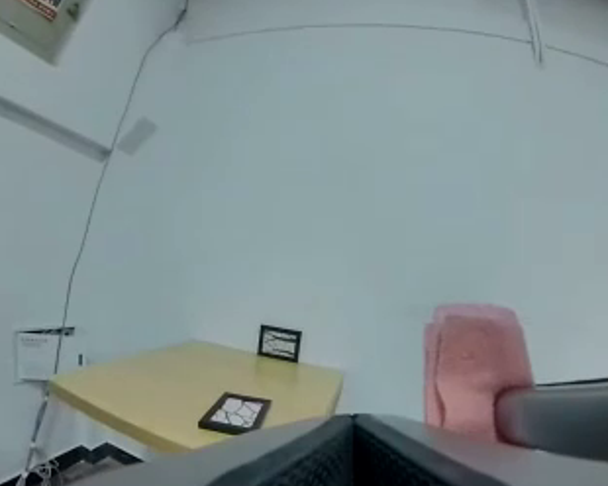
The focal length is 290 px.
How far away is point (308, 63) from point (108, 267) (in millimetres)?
1244

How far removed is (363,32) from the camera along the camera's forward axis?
1095 millimetres

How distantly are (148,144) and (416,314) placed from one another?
1.359 meters

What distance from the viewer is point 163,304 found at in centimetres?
115.4

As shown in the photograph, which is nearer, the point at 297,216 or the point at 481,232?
the point at 481,232

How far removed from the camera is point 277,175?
43.08 inches

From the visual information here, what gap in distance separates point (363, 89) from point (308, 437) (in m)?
1.191

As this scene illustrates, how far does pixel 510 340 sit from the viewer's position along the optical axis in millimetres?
113

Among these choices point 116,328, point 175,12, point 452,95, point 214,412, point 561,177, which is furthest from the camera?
point 175,12

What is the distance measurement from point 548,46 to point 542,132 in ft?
1.444

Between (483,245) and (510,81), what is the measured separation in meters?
0.669

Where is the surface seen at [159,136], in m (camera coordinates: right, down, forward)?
(-0.666, -0.492, 1.292)

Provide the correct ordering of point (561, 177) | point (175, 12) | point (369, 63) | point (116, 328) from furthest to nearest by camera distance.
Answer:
1. point (175, 12)
2. point (116, 328)
3. point (369, 63)
4. point (561, 177)

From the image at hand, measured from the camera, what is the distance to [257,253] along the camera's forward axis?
1.070 m

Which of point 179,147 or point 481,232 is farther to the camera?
point 179,147

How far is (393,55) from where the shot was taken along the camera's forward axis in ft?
3.419

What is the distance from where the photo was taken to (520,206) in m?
0.835

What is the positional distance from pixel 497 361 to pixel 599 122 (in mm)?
1334

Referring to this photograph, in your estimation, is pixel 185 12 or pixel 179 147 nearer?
pixel 179 147

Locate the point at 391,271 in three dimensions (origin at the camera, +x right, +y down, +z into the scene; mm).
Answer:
(283, 92, 930)

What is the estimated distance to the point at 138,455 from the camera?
1.057m

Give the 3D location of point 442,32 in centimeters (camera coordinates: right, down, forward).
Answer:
(53.7, -88.0, 100.1)

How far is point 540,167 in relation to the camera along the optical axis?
83.0cm
